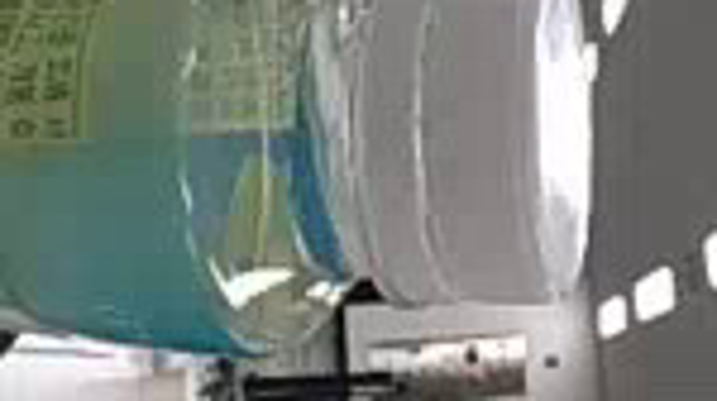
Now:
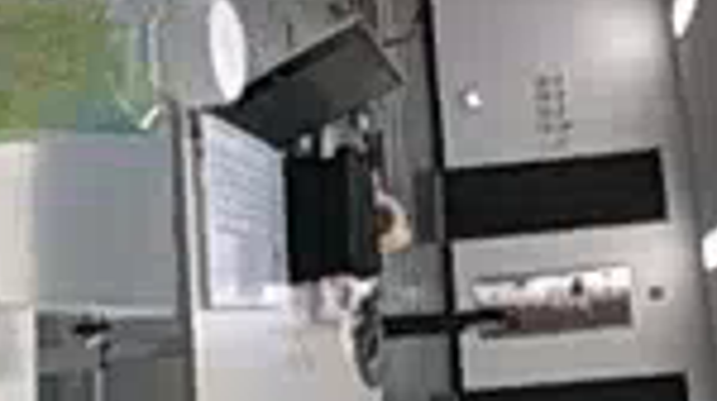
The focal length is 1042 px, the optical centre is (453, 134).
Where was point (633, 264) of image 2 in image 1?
[529, 333]
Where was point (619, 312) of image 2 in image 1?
[514, 381]
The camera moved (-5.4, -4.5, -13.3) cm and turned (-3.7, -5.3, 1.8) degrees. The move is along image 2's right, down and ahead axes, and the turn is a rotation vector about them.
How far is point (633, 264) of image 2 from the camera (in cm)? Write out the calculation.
Same point in image 1: (529, 333)
Lens distortion: small
Corrected for the turn = (529, 333) rotated by (3.7, 5.3, -1.8) degrees = (631, 262)
Shift in x = 631 - 633 = -2 px, too small to triangulate
Estimated depth ~ 709.3 cm
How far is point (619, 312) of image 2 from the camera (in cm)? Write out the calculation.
Same point in image 1: (514, 381)
Lens distortion: small
Corrected for the turn = (514, 381) rotated by (3.7, 5.3, -1.8) degrees = (617, 309)
Shift in y = 309 - 312 = -3 px, too small to triangulate
Estimated depth ~ 704.0 cm
